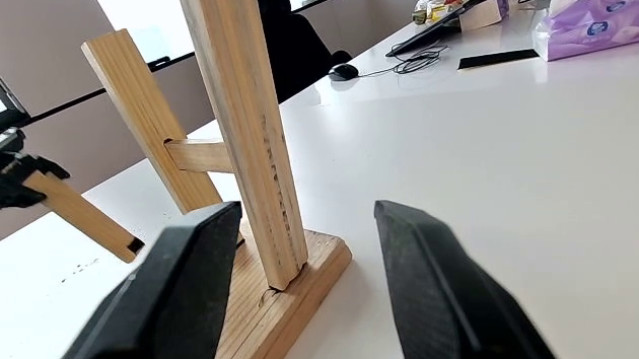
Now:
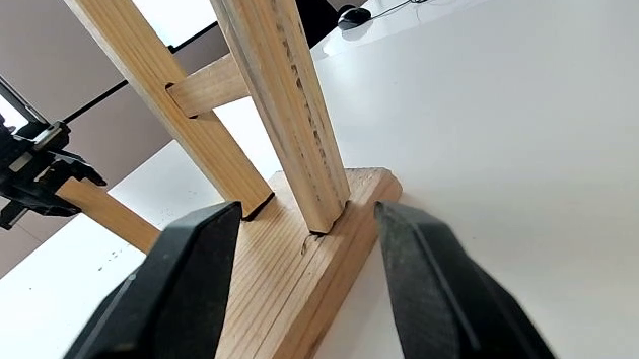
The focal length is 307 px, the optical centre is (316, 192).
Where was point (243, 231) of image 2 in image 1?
hidden
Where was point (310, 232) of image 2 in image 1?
[269, 287]
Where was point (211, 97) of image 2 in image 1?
[203, 163]
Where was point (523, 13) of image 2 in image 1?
[476, 112]
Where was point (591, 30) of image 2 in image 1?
[521, 144]
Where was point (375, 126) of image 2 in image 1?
[343, 188]
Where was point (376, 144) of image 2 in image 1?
[340, 207]
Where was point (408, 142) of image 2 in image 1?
[365, 211]
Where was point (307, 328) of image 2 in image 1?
out of view
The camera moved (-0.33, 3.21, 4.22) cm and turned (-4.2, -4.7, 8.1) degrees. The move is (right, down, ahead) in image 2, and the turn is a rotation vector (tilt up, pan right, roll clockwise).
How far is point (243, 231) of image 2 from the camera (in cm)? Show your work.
Same point in image 1: hidden, so can't triangulate
Estimated depth ≈ 25.6 cm
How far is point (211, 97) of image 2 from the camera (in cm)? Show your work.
Same point in image 1: (203, 163)
Lens distortion: small
Without the rotation = (203, 163) rotated by (4.2, 4.7, -8.1) degrees = (226, 155)
Disparity in y = 155 - 97 = 58 px
Pixels from centre = 155 - 192 = -37 px
Depth = (focal length × move down - pixels from centre × move ahead) / disparity = (307 × 3.21 - (-37) × 4.22) / 58 = (985.47 - (-156.14)) / 58 = 1141.61 / 58 = 19.7 cm
